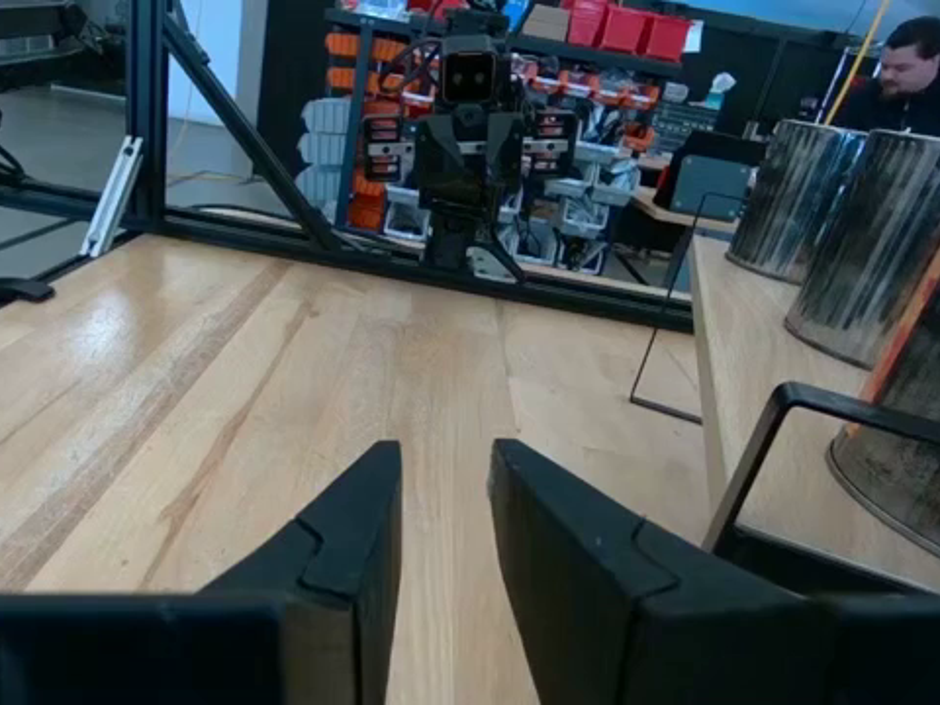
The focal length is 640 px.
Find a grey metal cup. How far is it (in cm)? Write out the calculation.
Location: (917, 175)
Edges: (836, 354), (935, 139)
Span in pixels = √((935 - 836)² + (354 - 139)²) = 237 px
Actual span ≈ 8.7 cm
Depth = focal length × actual span / span in pixels = 640 × 8.7 / 237 = 23.5 cm
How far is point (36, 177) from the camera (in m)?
0.83
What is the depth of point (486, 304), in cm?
72.0
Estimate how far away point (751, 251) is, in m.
0.40
